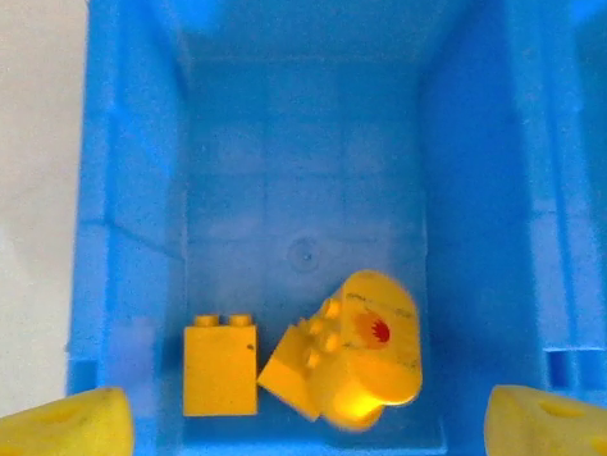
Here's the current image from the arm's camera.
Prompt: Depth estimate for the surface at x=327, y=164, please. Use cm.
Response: Its depth is about 26.7 cm.

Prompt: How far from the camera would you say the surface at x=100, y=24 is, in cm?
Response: 16.3 cm, roughly.

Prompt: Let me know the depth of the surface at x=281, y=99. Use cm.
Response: About 26.8 cm from the camera.

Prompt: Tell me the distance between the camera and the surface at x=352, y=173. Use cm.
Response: The depth is 26.7 cm.

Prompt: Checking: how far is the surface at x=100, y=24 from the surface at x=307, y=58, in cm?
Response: My estimate is 12.7 cm.

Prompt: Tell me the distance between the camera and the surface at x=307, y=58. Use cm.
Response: Approximately 26.7 cm.

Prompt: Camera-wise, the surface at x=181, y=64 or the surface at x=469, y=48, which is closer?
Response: The surface at x=469, y=48, by the look of it.

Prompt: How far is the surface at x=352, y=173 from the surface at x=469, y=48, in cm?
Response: Looks like 8.7 cm.

